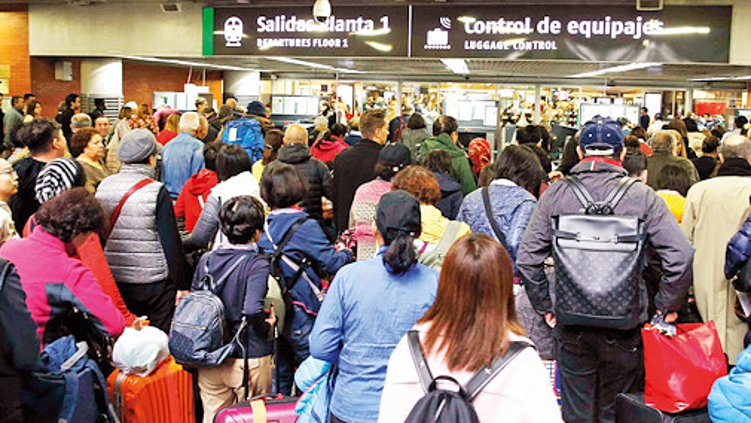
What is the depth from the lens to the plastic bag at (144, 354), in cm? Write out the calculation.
Edges: (112, 351), (169, 351)
True size across the view ~ 28.9 cm
Size in the image = 169 - 112 = 57 px
Focal length ~ 790 px
Distance = focal length * true size / size in the image = 790 * 28.9 / 57 = 400.5 cm
